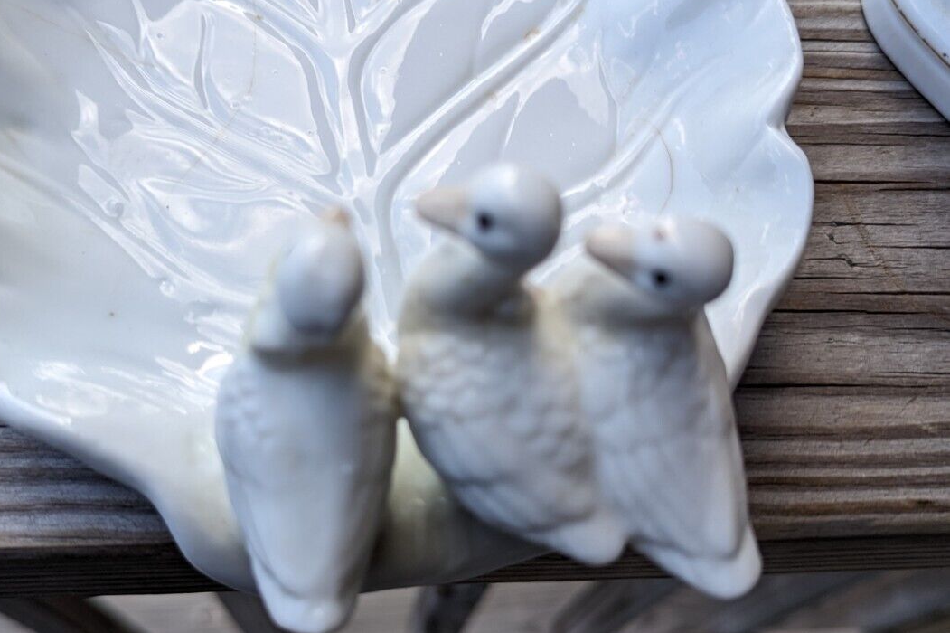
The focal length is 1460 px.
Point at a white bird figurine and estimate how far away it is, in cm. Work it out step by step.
Pixel: (309, 432)
Edges: (304, 632), (315, 224)
Size in the image = √((315 − 304)² + (632 − 224)²) = 408 px
True size ≈ 6.3 cm
Distance from the camera = focal length × true size ÷ size in the image = 1460 × 6.3 ÷ 408 = 22.5 cm
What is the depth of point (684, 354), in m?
0.225
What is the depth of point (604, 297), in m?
0.223
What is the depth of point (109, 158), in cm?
32.0
